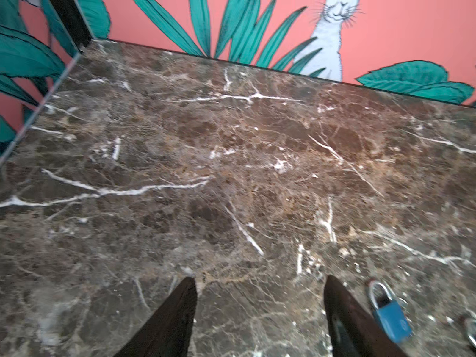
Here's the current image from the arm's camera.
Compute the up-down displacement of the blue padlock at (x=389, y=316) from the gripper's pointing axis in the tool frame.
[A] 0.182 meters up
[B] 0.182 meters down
[B] 0.182 meters down
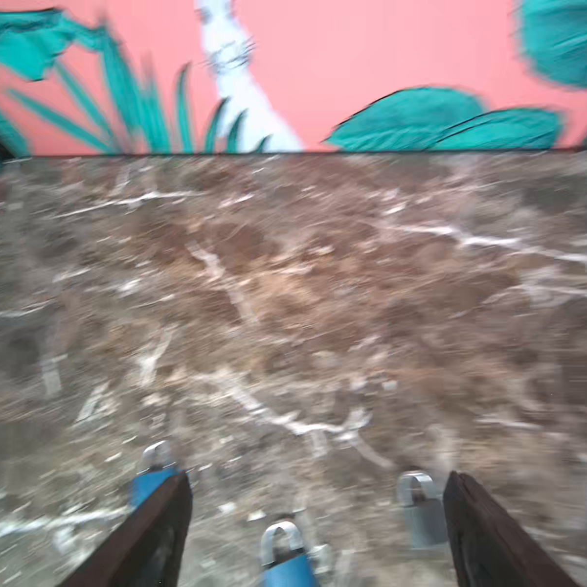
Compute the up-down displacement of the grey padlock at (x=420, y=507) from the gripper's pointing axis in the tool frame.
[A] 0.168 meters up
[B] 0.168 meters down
[B] 0.168 meters down
